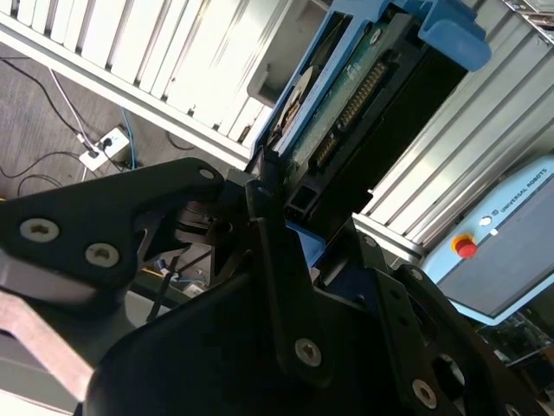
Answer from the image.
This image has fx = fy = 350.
closer one (the spot at 327,188, the spot at 49,343): the spot at 49,343
depth at the spot at 225,112: 485 millimeters
point-to-point distance the spot at 50,16–the disk @ 345,95: 477 millimeters
